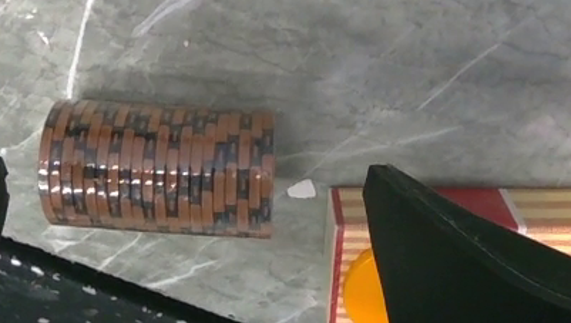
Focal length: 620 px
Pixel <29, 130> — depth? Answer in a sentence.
It's 8.1 inches away.
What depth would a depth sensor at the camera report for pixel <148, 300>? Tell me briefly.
Looks like 10.1 inches.
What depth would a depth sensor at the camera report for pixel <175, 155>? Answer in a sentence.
The depth is 6.9 inches.
